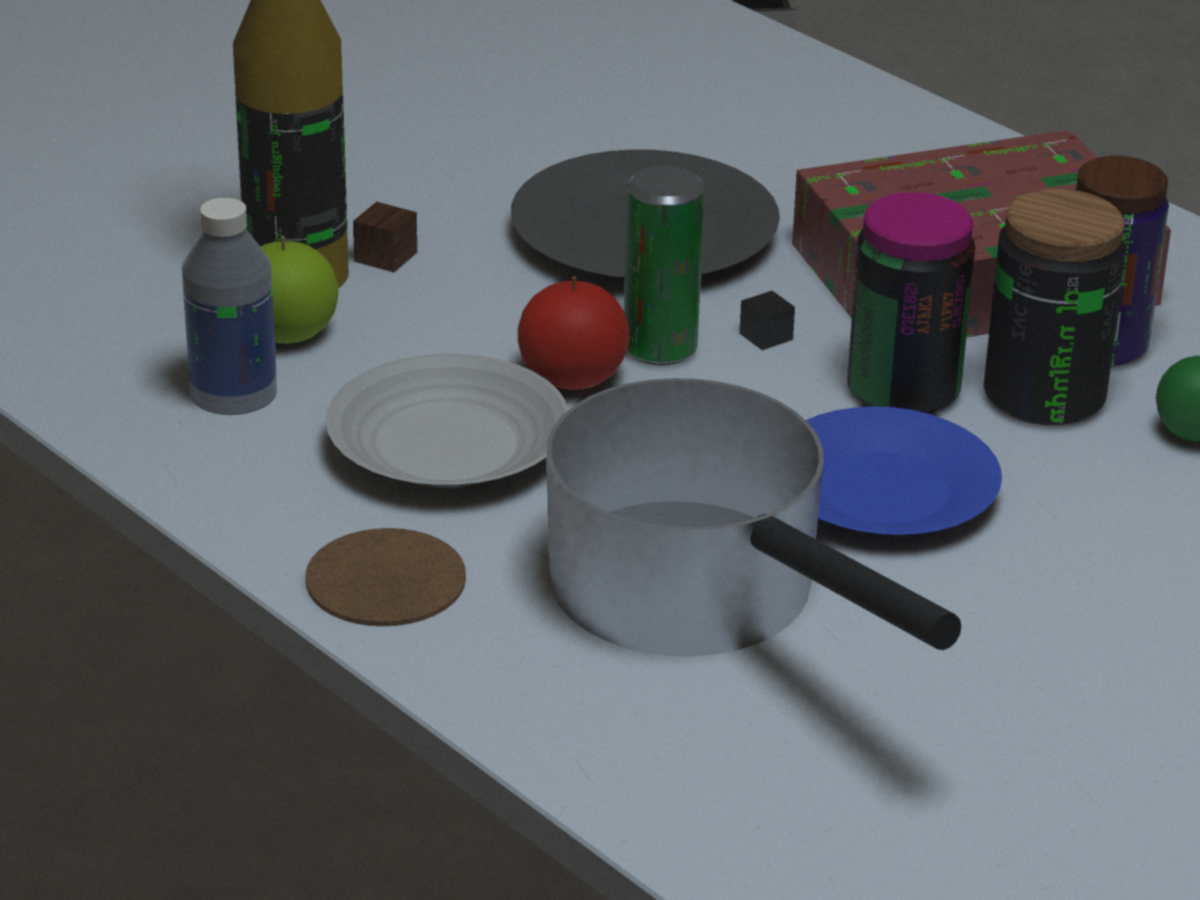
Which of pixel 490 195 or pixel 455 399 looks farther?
pixel 490 195

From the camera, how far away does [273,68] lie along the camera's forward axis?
6.727 ft

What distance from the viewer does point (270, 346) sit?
79.23 inches

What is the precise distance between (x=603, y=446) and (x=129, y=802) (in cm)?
116.5

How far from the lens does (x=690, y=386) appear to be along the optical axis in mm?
1889

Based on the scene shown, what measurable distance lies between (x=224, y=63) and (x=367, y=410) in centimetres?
57.6

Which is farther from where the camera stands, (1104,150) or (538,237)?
(1104,150)

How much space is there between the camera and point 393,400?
2021 mm

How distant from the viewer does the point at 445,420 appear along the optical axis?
2012 mm

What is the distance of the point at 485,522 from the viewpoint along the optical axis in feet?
6.293

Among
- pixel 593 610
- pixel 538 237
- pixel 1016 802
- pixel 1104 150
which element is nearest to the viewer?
pixel 1016 802

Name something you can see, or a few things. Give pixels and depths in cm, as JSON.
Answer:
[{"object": "block", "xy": [385, 236], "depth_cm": 217.3}, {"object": "plate", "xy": [594, 204], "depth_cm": 227.2}]

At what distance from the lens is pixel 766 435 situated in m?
1.884

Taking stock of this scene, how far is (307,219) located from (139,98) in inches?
14.34

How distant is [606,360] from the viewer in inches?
79.64

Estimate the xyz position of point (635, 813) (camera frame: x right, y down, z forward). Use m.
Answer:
(0.020, 0.205, 1.679)

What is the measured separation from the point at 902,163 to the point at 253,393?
0.528 meters

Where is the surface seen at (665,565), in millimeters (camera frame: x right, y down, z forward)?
(39, 69, 1764)
